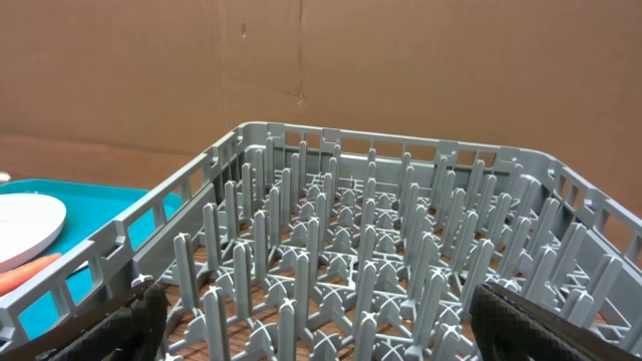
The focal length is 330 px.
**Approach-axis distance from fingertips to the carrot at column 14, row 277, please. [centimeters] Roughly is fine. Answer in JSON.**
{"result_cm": 17}

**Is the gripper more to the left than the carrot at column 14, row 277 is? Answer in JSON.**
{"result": false}

